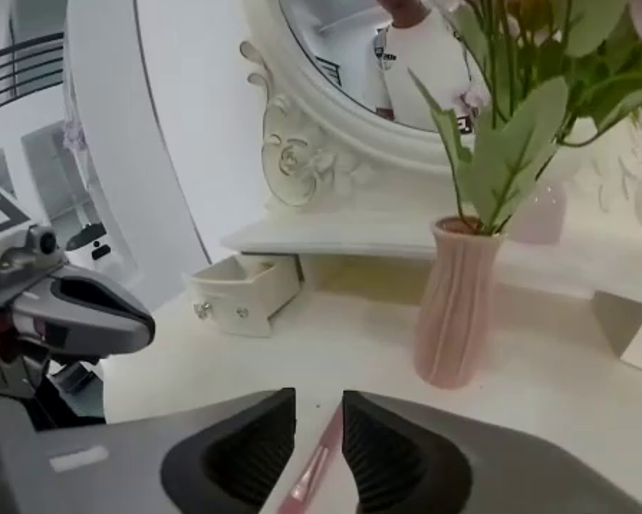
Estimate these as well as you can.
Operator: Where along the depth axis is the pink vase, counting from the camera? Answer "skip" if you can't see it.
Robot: 12.6 cm
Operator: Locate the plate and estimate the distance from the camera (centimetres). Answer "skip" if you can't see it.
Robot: skip
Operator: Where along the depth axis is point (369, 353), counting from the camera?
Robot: 20.3 cm
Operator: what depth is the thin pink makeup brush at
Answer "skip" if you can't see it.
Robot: 11.0 cm
